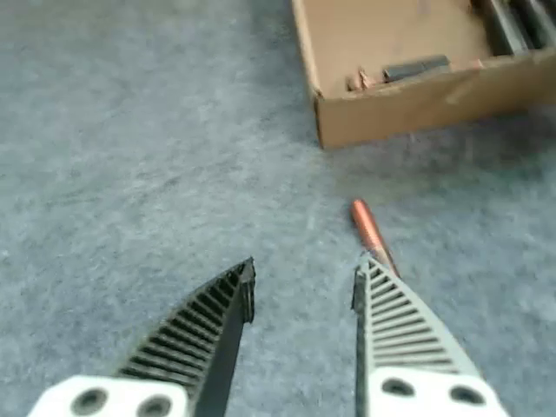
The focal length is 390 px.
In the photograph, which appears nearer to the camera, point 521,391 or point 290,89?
point 521,391

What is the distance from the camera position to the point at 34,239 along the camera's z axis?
0.24 metres

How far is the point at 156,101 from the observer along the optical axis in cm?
26.9

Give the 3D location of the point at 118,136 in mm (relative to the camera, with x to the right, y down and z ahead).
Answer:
(-107, -48, 263)

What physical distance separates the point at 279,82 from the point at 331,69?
34mm

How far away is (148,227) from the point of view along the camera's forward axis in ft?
0.76

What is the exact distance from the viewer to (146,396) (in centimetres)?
7.5

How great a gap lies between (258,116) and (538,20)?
0.17 metres

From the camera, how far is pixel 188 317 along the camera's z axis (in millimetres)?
103

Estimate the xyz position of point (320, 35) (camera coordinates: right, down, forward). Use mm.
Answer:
(28, -115, 260)

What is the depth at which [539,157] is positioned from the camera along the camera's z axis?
20.3 centimetres

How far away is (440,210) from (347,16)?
147 mm

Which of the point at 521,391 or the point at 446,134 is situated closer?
the point at 521,391

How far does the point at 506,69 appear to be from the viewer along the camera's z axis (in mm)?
178

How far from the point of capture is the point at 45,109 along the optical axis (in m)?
0.29

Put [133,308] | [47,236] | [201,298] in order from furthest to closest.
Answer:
1. [47,236]
2. [133,308]
3. [201,298]

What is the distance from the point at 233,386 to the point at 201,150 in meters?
0.14

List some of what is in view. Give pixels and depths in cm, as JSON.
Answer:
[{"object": "bolt", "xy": [369, 233], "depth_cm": 19.7}]
